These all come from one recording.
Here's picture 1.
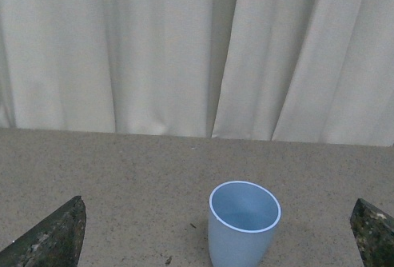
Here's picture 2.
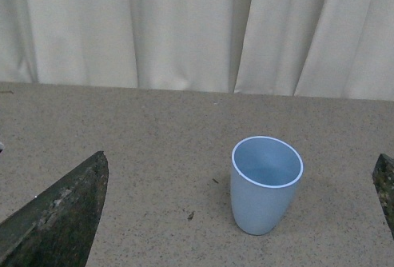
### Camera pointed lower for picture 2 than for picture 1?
yes

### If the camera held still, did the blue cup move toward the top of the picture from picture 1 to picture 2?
yes

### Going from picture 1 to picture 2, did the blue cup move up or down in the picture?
up

